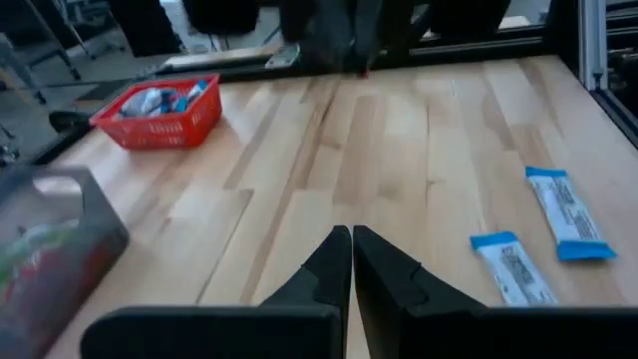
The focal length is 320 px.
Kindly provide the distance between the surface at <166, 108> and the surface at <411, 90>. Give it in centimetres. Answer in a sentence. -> The distance of the surface at <166, 108> from the surface at <411, 90> is about 33.9 centimetres.
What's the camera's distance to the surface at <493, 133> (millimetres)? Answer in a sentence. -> The depth of the surface at <493, 133> is 347 millimetres.
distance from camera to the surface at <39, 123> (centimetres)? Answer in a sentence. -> In this image, the depth of the surface at <39, 123> is roughly 299.8 centimetres.
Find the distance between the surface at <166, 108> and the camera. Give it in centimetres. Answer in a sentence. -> The z-distance from the camera to the surface at <166, 108> is 44.3 centimetres.
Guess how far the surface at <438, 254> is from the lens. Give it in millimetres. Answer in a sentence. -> The distance between the lens and the surface at <438, 254> is 248 millimetres.
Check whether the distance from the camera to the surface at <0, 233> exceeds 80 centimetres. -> No.
